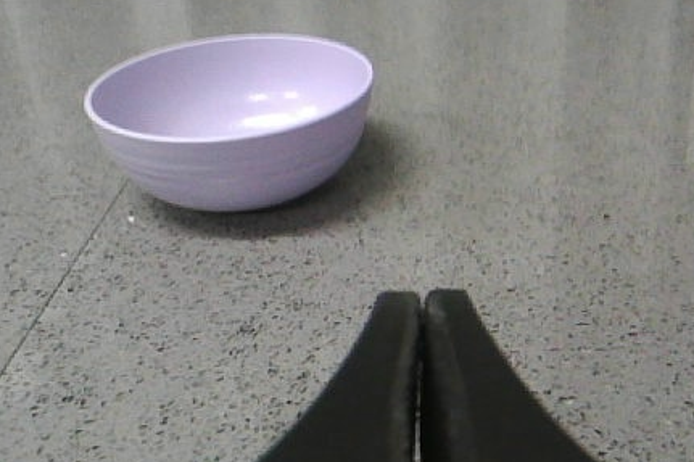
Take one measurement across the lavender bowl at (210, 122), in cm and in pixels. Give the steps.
Actual size ≈ 11.7 cm
Edge pixels: (92, 122), (364, 122)
Apparent size = 364 - 92 = 272 px
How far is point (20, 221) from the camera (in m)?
0.382
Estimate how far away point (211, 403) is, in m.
0.271
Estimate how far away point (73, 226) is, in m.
0.377
